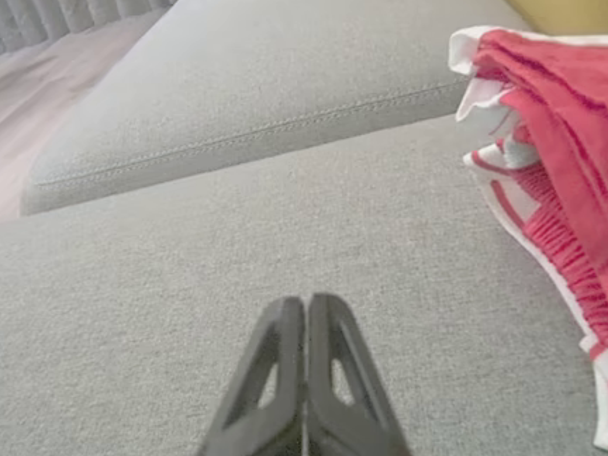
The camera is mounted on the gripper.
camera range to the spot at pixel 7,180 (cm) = 184.7
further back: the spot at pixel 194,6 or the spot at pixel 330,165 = spot at pixel 194,6
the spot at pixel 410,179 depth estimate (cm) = 35.6
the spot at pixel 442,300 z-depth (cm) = 25.9
